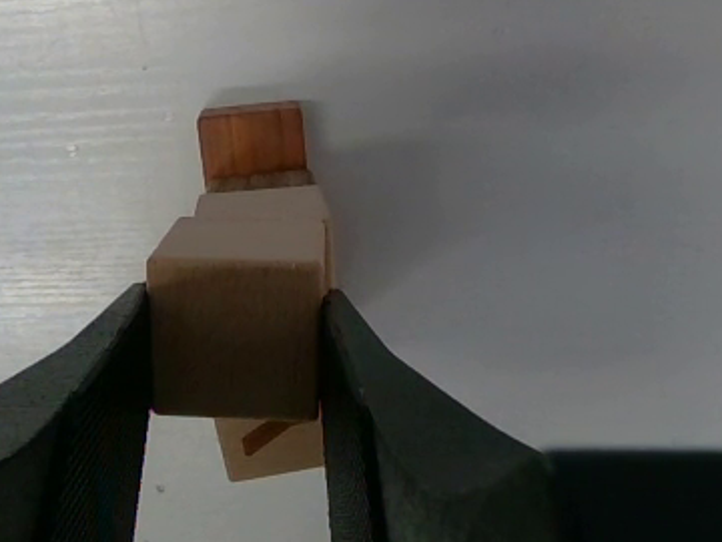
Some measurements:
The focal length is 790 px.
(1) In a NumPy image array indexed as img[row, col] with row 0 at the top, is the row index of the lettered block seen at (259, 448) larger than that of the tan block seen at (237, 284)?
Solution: Yes.
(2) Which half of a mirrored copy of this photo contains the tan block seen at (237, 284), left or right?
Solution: Right.
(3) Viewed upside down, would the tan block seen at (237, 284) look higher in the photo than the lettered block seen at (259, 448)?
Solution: No.
